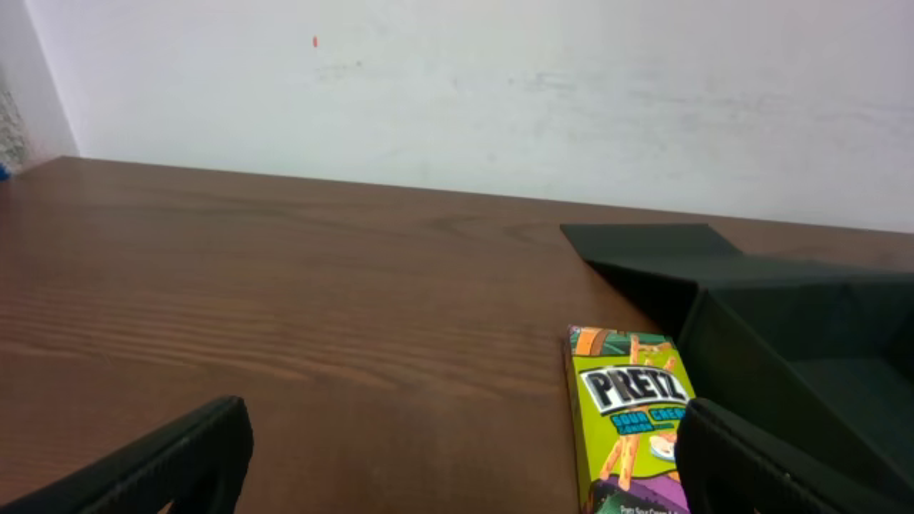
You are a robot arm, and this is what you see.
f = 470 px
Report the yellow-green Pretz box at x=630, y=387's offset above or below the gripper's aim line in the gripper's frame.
5.1in down.

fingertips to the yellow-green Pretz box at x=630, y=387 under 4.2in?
No.

